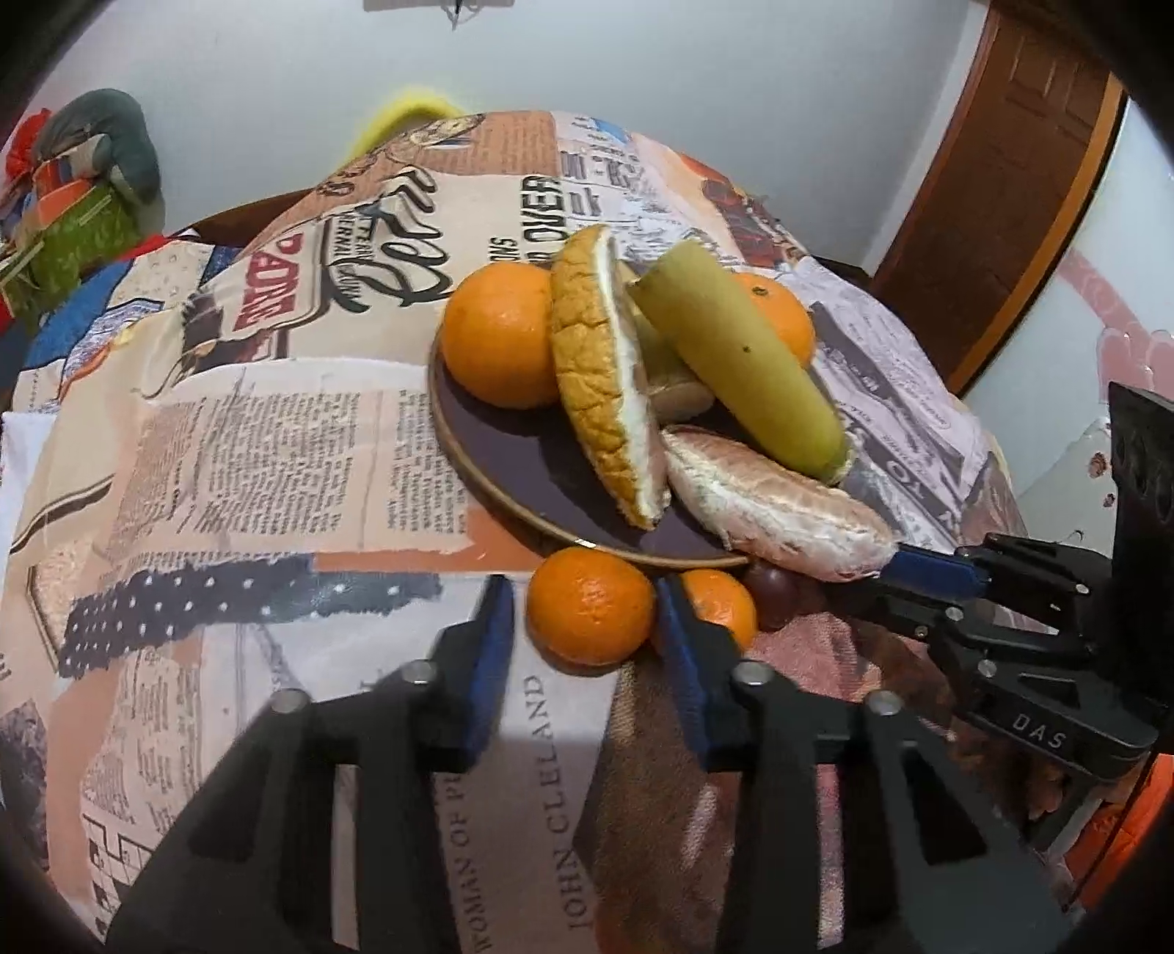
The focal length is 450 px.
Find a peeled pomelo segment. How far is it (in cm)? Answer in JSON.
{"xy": [601, 376], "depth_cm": 12.7}
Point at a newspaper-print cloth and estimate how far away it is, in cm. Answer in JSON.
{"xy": [234, 525], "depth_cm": 12.2}
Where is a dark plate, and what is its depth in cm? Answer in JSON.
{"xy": [523, 459], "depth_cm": 16.5}
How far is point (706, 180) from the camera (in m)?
0.505
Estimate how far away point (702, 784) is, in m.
0.105
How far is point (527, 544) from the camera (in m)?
0.150
